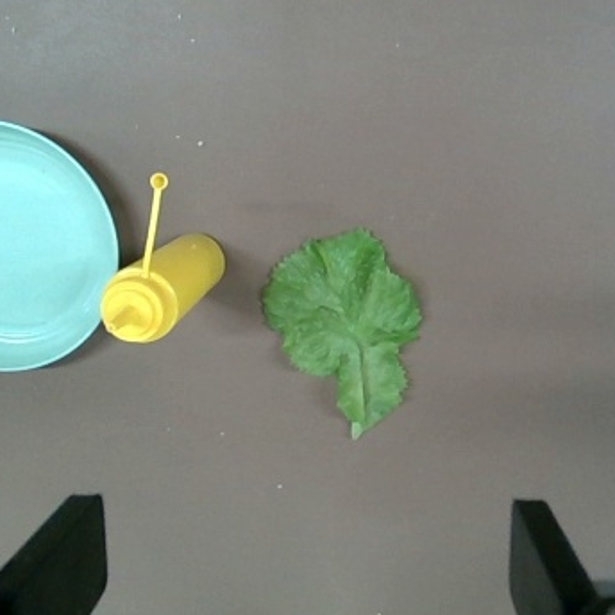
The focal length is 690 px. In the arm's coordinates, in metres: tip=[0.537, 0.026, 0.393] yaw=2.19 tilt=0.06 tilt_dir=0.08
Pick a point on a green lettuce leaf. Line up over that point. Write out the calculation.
Green lettuce leaf: pixel (345, 315)
Where the gripper would land: (356, 259)
Offset right in the picture ≈ -0.008 m
Offset up in the picture ≈ -0.044 m
Picture right, in the arm's axes = (cos(yaw), sin(yaw)) = (cos(2.19), sin(2.19)) = (-0.580, 0.814)
Picture up, in the arm's axes = (-sin(yaw), cos(yaw)) = (-0.814, -0.580)
Move = offset right × picture right + offset up × picture up = -0.008 × (-0.580, 0.814) + (-0.044) × (-0.814, -0.580) = (0.040, 0.019) m
Target = tip + move = (0.537, 0.026) + (0.040, 0.019) = (0.577, 0.045) m
Length of the move = √(0.040² + 0.019²) = 0.044 m
Lined up before moving (within 0.02 m)? 0.044 ≥ 0.02, so no
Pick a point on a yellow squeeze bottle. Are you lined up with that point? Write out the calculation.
Yellow squeeze bottle: pixel (151, 295)
Where the gripper would land: (356, 259)
Offset right in the picture ≈ -0.116 m
Offset up in the picture ≈ 0.002 m
Picture right, in the arm's axes = (cos(yaw), sin(yaw)) = (cos(2.19), sin(2.19)) = (-0.580, 0.814)
Picture up, in the arm's axes = (-sin(yaw), cos(yaw)) = (-0.814, -0.580)
Move = offset right × picture right + offset up × picture up = -0.116 × (-0.580, 0.814) + 0.002 × (-0.814, -0.580) = (0.066, -0.096) m
Target = tip + move = (0.537, 0.026) + (0.066, -0.096) = (0.603, -0.070) m
Length of the move = √(0.066² + (-0.096)²) = 0.116 m
Lined up (within 0.02 m)? 0.116 ≥ 0.02, so no
